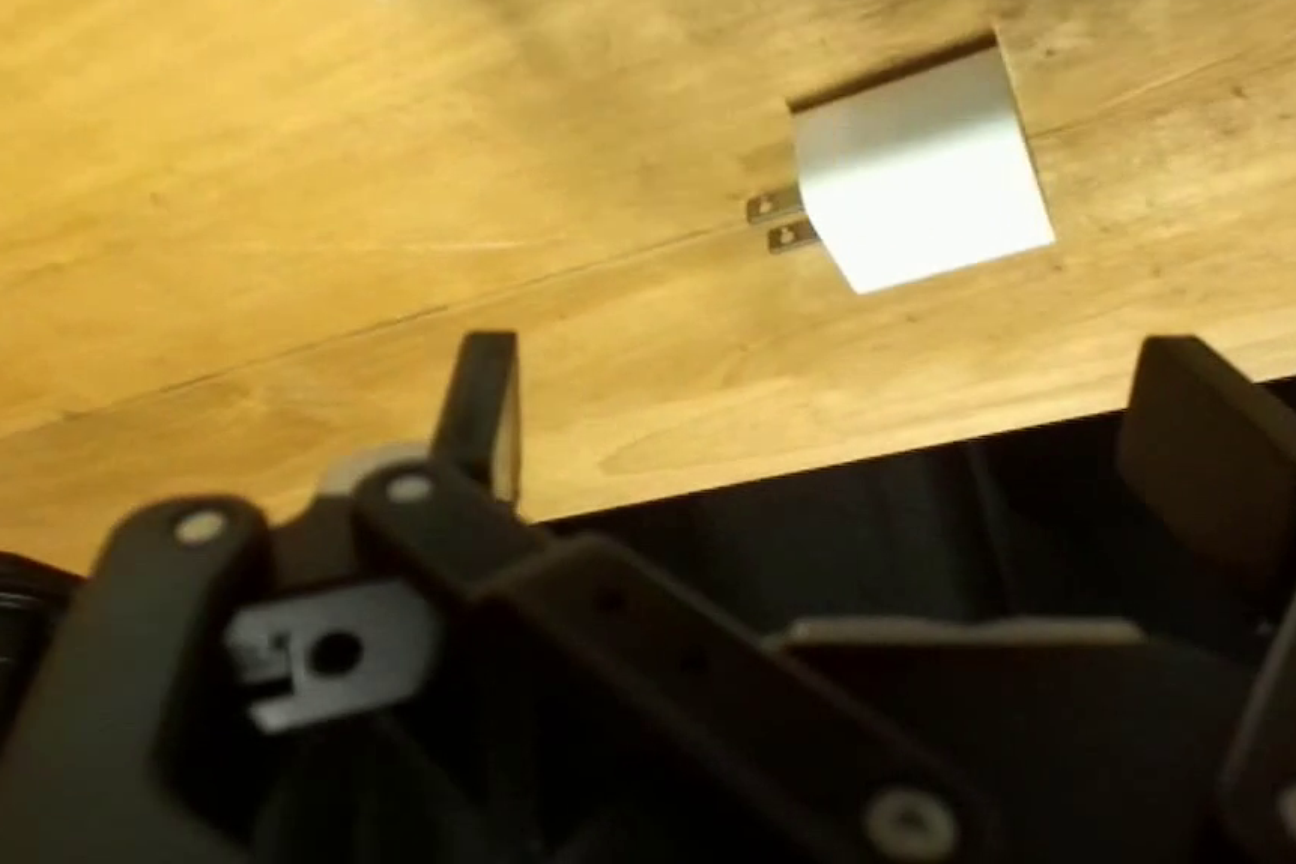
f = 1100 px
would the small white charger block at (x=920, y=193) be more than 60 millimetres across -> No
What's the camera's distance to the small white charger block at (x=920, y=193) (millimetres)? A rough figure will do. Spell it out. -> Two hundred ten millimetres
